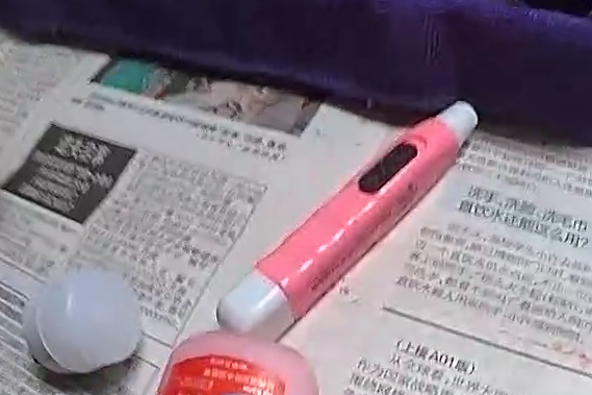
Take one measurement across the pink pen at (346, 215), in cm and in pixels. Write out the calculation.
True size ≈ 1.5 cm
Endpoints: (330, 199), (373, 244)
Size in pixels = √((373 - 330)² + (244 - 199)²) = 62 px
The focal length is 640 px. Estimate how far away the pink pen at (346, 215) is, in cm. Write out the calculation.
Distance = focal length × true size / size in pixels = 640 × 1.5 / 62 = 15.5 cm
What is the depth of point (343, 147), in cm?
18.3
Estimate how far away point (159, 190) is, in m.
0.180
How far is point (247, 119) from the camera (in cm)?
19.3
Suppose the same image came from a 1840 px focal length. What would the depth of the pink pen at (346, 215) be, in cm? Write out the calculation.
Distance = focal length × true size / size in pixels = 1840 × 1.5 / 62 = 44.5 cm
